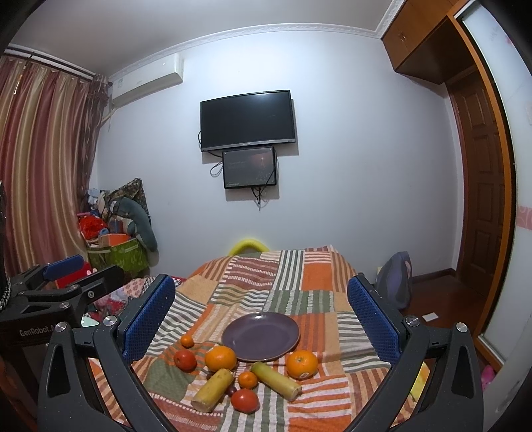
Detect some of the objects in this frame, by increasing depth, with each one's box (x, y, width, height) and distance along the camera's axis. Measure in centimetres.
1. sugarcane piece: [250, 362, 52, 40], 27.3 cm
2. orange fruit: [237, 371, 21, 18], 29.9 cm
3. orange fruit: [286, 350, 32, 29], 31.7 cm
4. orange fruit: [204, 346, 33, 26], 34.2 cm
5. red tomato: [174, 350, 23, 21], 34.4 cm
6. orange fruit: [180, 333, 15, 15], 43.7 cm
7. purple plate: [221, 312, 79, 51], 46.8 cm
8. gray backpack: [375, 252, 37, 58], 127.1 cm
9. white air conditioner: [112, 54, 71, 54], 137.2 cm
10. black television: [200, 90, 96, 61], 142.2 cm
11. black monitor: [222, 147, 55, 42], 148.2 cm

